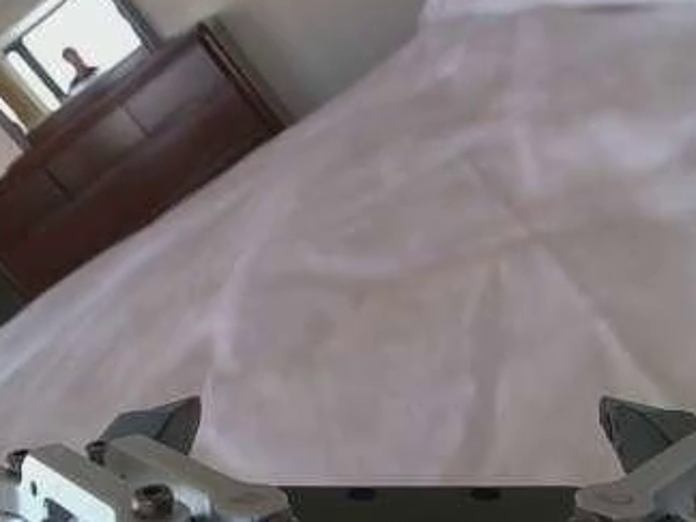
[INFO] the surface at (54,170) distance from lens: 2.968 m
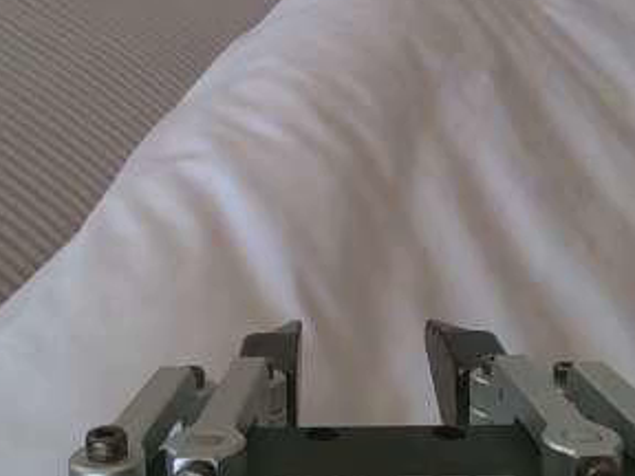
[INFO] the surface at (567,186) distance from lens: 0.493 m
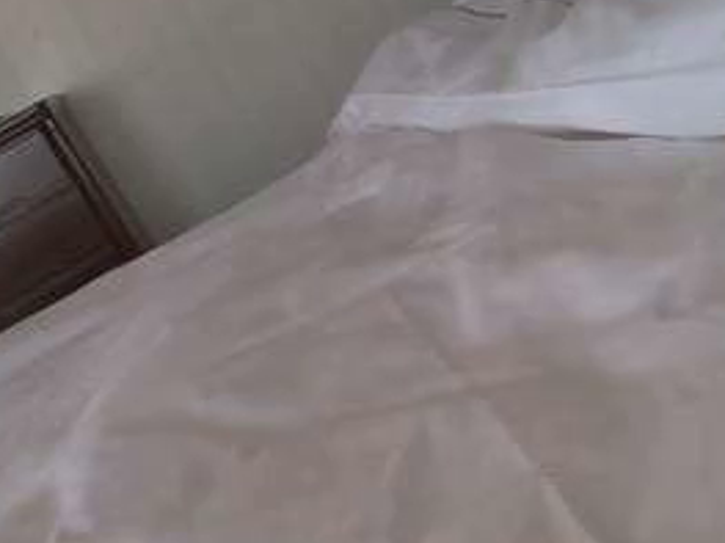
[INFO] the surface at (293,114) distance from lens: 3.465 m
